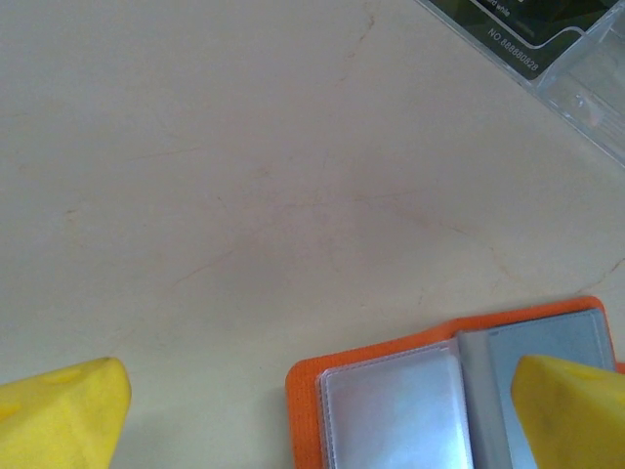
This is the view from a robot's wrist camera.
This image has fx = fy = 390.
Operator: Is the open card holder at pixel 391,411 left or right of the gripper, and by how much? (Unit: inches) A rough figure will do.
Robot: Right by 1 inch.
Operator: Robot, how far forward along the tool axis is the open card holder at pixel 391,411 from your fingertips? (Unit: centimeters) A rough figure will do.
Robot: Around 3 centimeters.
